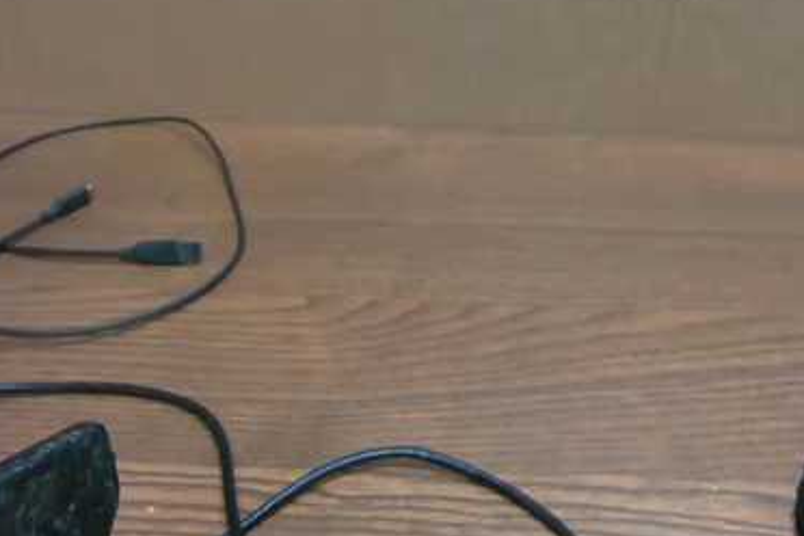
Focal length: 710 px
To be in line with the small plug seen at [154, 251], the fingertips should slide 0.19 metres left.
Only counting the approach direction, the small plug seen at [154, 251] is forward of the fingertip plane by 0.30 metres.
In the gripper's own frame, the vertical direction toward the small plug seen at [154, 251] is down.
